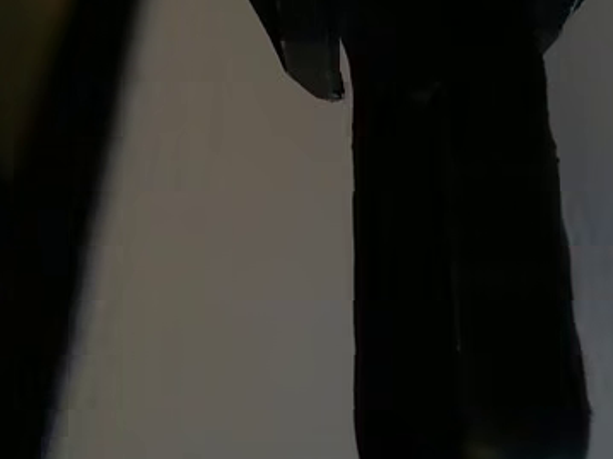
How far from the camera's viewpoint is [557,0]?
0.246 ft

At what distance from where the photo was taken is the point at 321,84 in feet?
0.29

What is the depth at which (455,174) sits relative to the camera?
0.06 m

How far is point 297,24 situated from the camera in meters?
0.08

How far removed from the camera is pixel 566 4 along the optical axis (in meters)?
0.08

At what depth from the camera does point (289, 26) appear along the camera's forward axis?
79 mm

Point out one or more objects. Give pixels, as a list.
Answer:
- dark handle (463, 318)
